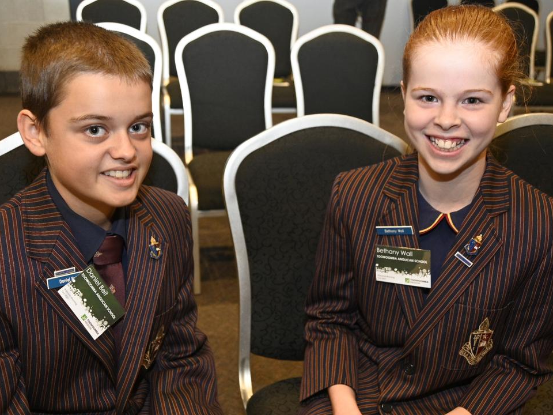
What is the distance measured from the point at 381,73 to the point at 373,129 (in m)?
1.56

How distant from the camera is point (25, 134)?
101cm

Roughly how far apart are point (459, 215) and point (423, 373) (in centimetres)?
30

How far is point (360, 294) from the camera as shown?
116cm

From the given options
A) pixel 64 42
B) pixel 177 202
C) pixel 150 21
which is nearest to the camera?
pixel 64 42

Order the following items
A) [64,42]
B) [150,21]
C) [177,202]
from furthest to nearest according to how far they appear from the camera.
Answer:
1. [150,21]
2. [177,202]
3. [64,42]

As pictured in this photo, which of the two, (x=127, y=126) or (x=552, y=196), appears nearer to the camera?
(x=127, y=126)

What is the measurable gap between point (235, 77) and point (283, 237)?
1.54 m

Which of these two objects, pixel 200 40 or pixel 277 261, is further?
pixel 200 40

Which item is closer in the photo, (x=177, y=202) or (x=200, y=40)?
(x=177, y=202)

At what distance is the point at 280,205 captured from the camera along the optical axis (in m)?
1.30

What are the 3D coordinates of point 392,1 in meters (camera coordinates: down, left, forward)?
(-2.18, -1.23, 6.29)

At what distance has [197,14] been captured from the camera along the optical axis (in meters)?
3.90

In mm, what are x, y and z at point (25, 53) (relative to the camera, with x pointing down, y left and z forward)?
(-256, 417, 991)

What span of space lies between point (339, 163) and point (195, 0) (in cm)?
295

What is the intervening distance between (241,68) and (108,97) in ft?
5.96

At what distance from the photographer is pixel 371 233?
1131 millimetres

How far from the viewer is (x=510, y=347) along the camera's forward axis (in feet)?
3.62

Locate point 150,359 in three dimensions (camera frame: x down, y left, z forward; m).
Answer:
(0.28, 0.23, 1.10)

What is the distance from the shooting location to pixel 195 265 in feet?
7.90

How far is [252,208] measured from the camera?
1.29 meters

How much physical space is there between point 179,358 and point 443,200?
1.95 feet

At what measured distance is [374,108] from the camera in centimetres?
284
